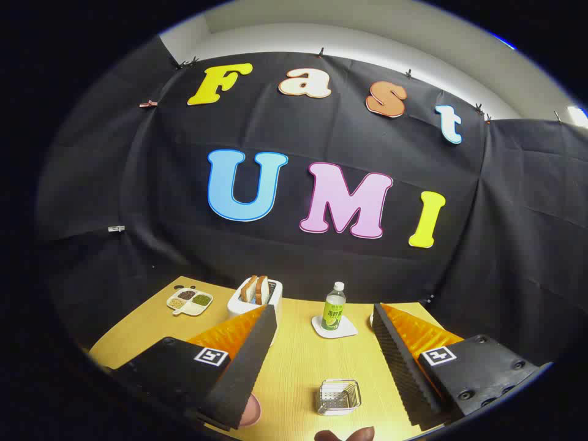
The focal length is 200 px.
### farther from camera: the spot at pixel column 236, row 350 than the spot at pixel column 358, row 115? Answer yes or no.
no

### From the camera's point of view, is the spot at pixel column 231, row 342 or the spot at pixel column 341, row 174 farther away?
the spot at pixel column 341, row 174

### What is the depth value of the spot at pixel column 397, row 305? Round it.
71 centimetres

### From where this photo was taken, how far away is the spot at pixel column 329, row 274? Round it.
80 centimetres

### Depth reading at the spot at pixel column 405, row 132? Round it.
70 centimetres

